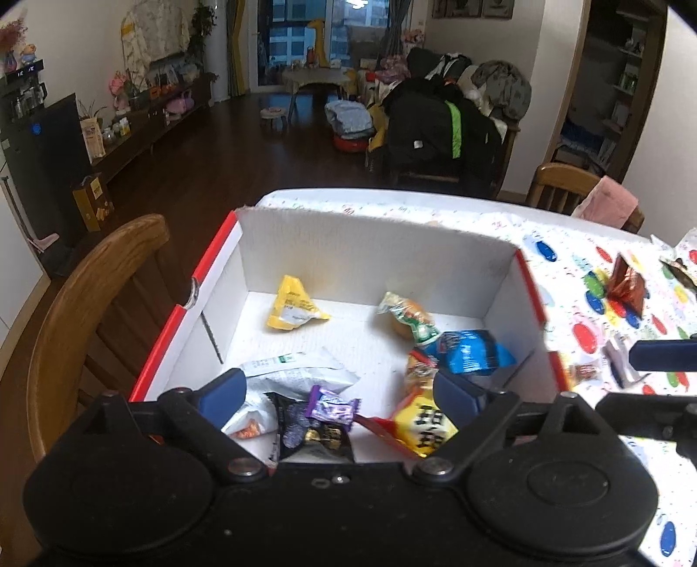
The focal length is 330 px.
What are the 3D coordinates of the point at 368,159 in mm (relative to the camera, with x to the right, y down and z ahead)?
(178, -929, 2053)

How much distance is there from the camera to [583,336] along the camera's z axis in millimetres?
339

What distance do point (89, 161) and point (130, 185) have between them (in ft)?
1.760

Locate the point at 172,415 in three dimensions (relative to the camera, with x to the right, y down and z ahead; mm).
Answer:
(-47, 33, 78)

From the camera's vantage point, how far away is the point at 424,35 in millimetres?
3214

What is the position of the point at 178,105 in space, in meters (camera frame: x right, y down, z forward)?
(-1.699, -1.990, 2.638)

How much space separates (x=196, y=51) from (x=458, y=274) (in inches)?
171.93

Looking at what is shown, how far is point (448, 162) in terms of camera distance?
5.789 ft

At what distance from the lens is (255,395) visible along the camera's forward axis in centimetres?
23.7

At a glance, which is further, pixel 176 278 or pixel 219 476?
pixel 176 278

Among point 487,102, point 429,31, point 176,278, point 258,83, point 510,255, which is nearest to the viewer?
point 510,255

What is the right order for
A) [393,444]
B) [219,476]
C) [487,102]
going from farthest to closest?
[487,102] → [393,444] → [219,476]

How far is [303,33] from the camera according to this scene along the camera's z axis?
10.888 feet

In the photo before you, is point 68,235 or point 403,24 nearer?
point 68,235

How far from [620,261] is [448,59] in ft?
9.266

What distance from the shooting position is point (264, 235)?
303 mm

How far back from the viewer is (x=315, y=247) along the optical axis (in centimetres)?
30.9

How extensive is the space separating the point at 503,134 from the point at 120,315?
81.96 inches

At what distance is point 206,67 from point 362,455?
4.636m

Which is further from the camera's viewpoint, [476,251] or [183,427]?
[476,251]

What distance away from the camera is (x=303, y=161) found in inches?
86.90

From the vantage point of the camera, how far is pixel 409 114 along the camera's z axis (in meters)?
1.574

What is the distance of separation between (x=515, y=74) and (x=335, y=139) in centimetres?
143.5
